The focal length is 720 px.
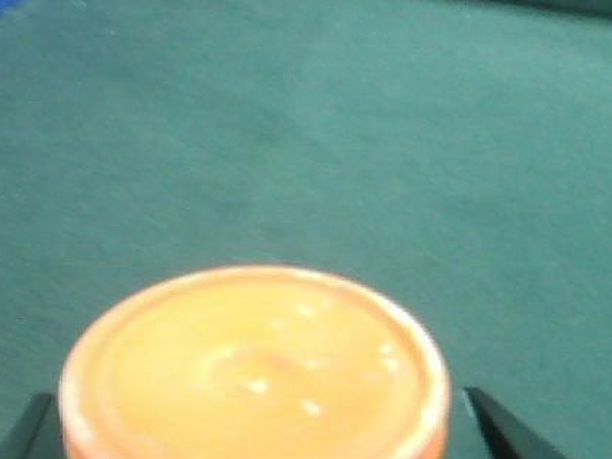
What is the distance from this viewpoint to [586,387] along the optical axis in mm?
318

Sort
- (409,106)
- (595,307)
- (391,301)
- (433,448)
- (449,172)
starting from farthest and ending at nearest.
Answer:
(409,106) → (449,172) → (595,307) → (391,301) → (433,448)

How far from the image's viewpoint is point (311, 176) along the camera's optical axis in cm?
44.0

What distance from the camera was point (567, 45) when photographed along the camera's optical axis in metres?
0.687

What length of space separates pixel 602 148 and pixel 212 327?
485 mm

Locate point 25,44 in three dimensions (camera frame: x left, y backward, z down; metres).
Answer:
(0.219, -0.553, -0.146)

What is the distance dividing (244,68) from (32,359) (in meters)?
0.337

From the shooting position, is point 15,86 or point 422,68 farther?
point 422,68

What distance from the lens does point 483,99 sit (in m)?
0.566

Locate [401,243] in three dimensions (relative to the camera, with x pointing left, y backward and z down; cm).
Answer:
(-5.1, -39.2, 0.7)

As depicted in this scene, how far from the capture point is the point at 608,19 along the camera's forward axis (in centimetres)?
76.7

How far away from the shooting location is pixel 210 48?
1.932 feet

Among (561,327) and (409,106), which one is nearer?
(561,327)

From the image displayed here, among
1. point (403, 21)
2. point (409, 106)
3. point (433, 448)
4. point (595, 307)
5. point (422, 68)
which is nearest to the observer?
point (433, 448)

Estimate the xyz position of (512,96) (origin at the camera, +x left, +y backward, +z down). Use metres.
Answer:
(-0.159, -0.578, -0.103)

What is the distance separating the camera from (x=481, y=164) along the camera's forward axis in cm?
47.9

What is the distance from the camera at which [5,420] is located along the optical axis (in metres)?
0.260

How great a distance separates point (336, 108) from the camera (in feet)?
1.719

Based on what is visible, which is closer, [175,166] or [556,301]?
[556,301]

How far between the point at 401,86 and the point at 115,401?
519mm

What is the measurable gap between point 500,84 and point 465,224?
221 millimetres

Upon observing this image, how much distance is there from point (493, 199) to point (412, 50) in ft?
0.790

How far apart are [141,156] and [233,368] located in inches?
14.45
